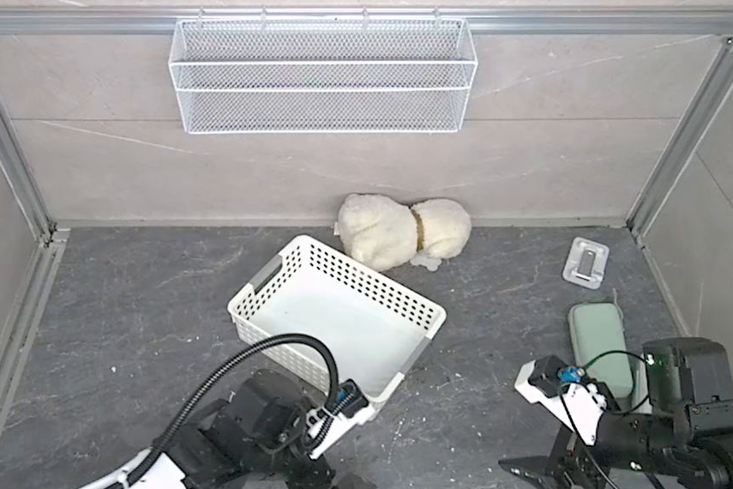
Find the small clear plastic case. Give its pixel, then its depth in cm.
(587, 257), 116.0 cm
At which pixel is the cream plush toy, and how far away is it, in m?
(382, 232), 1.088 m
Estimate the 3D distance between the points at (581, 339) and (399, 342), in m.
0.298
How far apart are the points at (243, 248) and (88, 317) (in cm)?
30.6
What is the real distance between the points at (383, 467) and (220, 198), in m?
0.604
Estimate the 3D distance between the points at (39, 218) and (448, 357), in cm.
82.3
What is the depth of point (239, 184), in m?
1.200
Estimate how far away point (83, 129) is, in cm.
110.2
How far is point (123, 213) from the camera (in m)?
1.254
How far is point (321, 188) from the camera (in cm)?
120.2
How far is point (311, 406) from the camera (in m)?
0.769
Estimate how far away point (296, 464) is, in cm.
69.5
